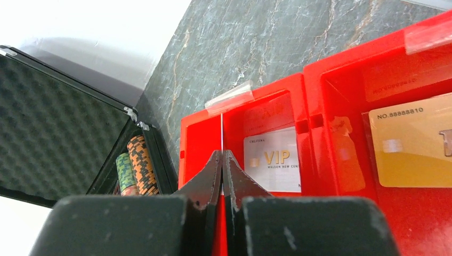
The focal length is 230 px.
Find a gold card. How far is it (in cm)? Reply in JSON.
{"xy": [410, 141], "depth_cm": 14.5}
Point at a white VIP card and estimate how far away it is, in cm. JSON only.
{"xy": [273, 160], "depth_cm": 21.6}
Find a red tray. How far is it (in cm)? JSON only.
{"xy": [200, 144], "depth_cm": 20.9}
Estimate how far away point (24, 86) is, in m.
0.34
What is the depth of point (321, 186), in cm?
11.4
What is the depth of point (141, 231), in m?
0.03
